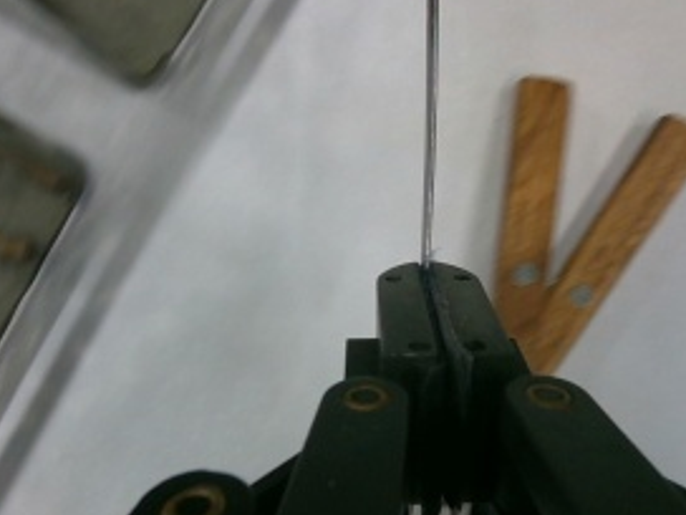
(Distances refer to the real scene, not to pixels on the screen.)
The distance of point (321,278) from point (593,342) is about 8.4 cm.
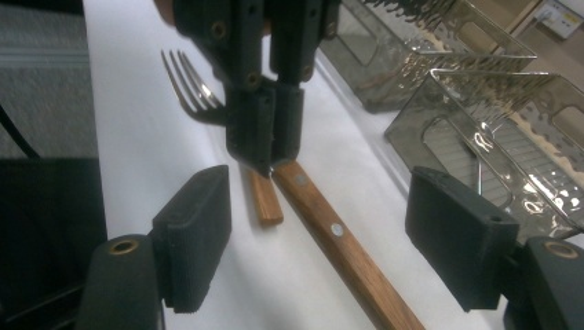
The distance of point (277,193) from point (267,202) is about 2.2 cm.
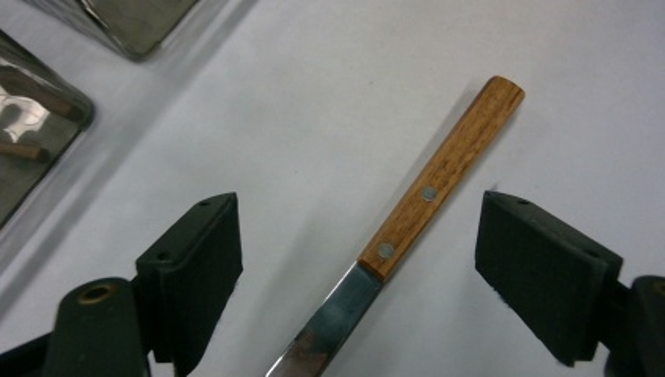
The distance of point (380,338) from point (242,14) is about 16.3 cm.
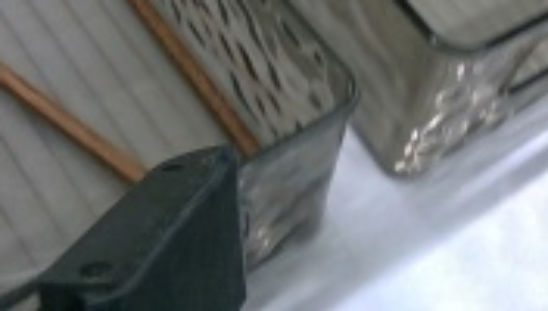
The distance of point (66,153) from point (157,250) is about 16.9 cm.
